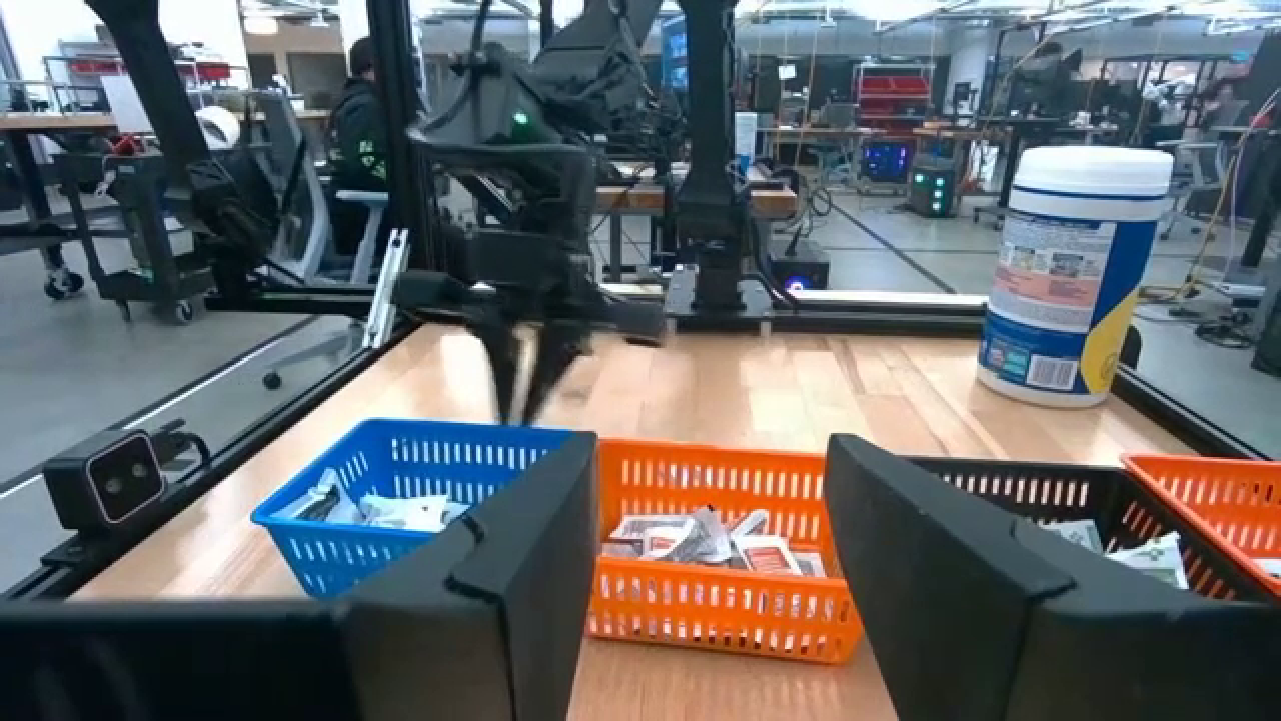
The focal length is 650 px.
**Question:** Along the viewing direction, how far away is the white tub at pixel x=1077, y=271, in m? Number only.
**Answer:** 0.506

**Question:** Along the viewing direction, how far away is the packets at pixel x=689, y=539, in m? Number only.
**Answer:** 0.334

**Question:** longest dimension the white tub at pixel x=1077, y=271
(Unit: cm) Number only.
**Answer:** 21.1

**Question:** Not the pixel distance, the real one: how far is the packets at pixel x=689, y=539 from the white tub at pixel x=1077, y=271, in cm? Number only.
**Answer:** 39.7

